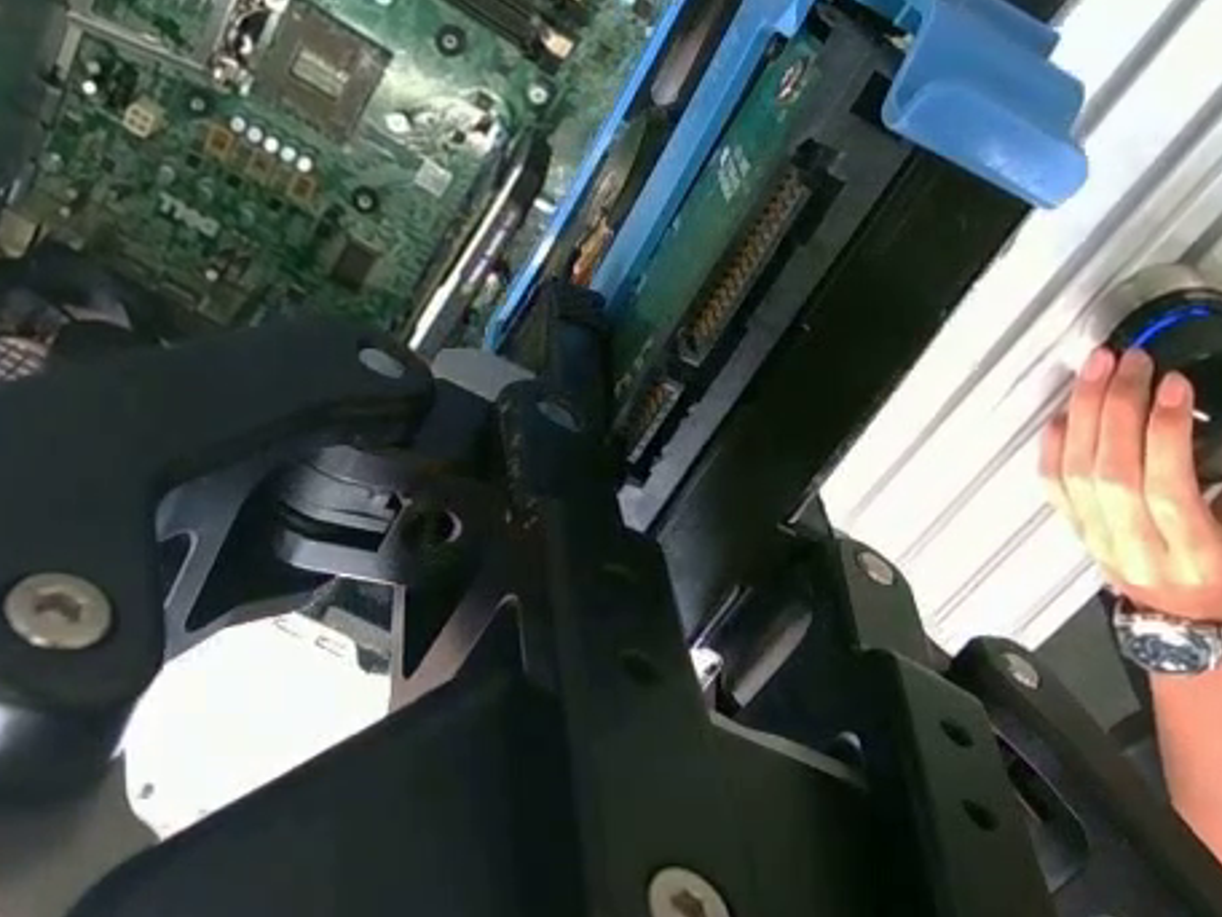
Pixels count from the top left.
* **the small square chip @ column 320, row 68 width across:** 42 millimeters
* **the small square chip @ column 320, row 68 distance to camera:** 411 millimeters
